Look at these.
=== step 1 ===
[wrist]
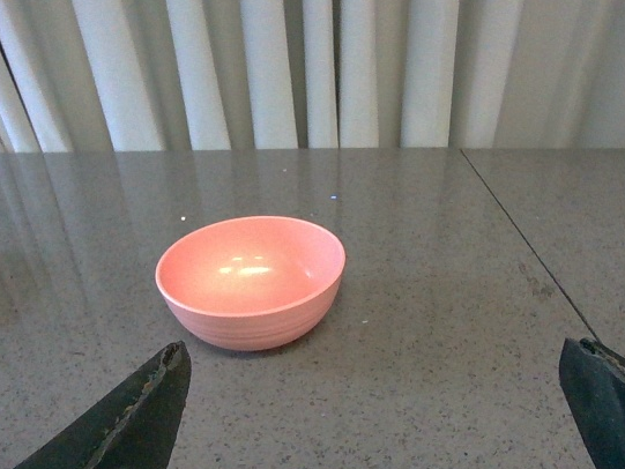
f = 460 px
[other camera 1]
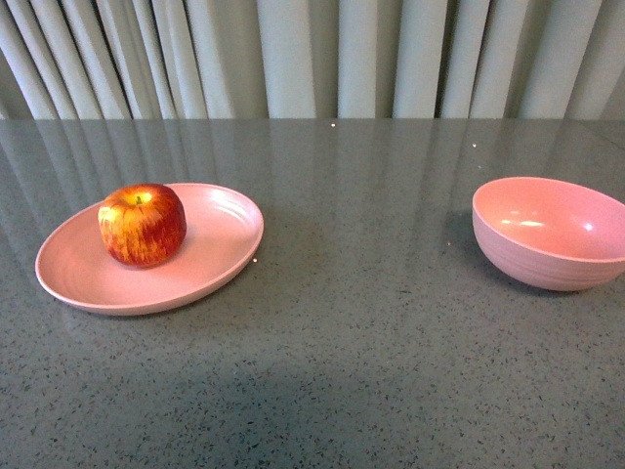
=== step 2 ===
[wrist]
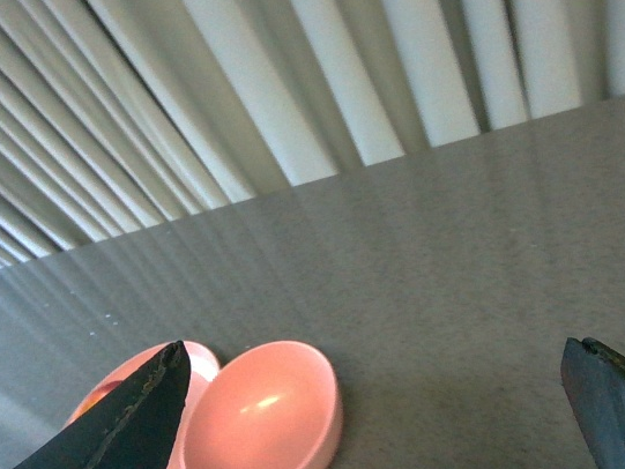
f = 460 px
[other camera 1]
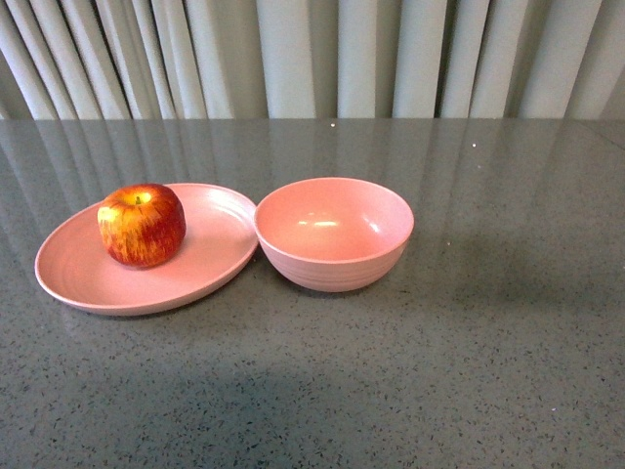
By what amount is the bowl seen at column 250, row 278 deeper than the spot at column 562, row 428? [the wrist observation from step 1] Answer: 13.1 centimeters
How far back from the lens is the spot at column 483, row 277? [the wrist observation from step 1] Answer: 39.9 centimeters
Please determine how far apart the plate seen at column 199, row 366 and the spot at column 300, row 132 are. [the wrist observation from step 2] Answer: 36.5 centimeters
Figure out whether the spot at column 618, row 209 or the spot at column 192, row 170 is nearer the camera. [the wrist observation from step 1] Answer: the spot at column 618, row 209
